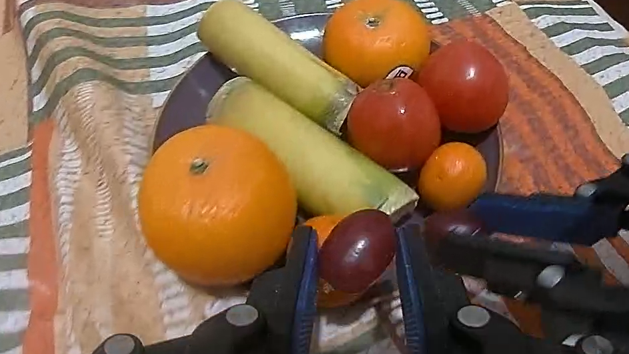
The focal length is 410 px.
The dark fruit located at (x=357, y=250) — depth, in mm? ~114 millimetres
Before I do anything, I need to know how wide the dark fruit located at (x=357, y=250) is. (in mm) ~20 millimetres
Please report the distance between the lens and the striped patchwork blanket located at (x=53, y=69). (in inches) ~8.4 inches
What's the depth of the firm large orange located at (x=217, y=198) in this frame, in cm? ~13.9 centimetres
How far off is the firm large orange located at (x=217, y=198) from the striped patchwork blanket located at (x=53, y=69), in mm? ~183 millimetres
